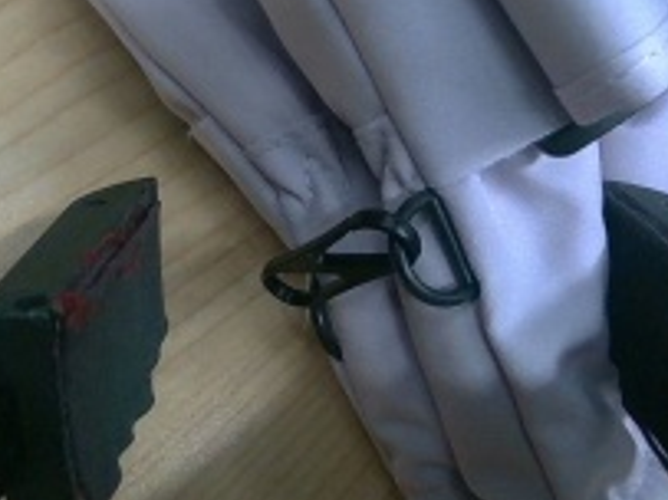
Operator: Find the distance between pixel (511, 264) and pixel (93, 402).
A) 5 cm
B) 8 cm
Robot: A)
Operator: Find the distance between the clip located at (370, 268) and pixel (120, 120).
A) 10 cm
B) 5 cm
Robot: B)
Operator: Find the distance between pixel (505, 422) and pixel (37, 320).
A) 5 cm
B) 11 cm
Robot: A)
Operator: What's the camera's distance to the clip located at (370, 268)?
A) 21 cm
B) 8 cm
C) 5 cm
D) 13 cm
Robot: B)
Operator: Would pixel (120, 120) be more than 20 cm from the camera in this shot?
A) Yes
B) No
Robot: B)
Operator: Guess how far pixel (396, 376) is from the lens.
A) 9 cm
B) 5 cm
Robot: A)
